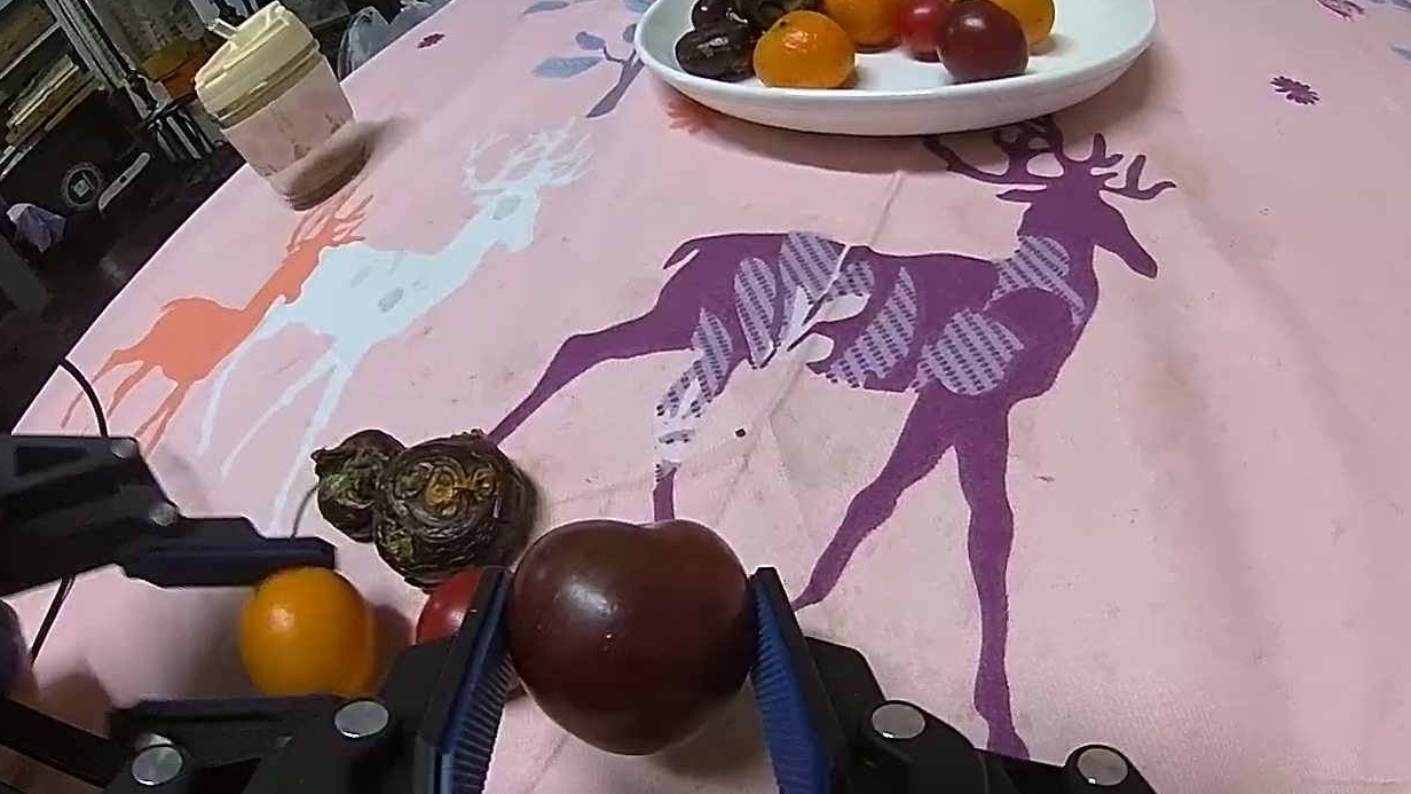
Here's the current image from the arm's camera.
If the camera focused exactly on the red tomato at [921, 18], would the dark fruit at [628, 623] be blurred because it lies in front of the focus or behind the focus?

In front of the focus

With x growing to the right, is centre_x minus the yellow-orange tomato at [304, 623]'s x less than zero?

No

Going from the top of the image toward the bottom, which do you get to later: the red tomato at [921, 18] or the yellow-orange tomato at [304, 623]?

The yellow-orange tomato

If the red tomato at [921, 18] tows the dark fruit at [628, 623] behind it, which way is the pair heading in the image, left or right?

Right

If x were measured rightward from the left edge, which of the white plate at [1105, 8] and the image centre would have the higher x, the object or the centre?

The object

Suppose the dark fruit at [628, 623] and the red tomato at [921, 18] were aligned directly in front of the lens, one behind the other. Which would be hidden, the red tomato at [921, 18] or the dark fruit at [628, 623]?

The red tomato

